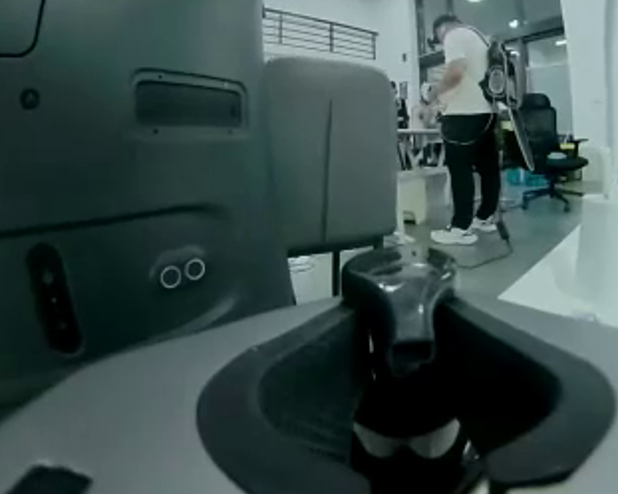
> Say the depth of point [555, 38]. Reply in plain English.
109.7 inches from the camera.
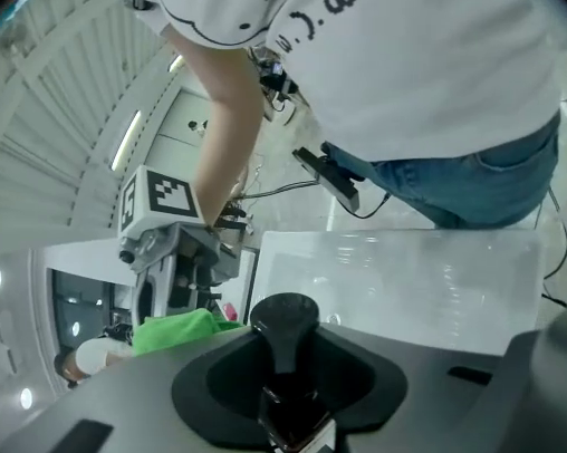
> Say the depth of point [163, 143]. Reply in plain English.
156.2 inches from the camera.
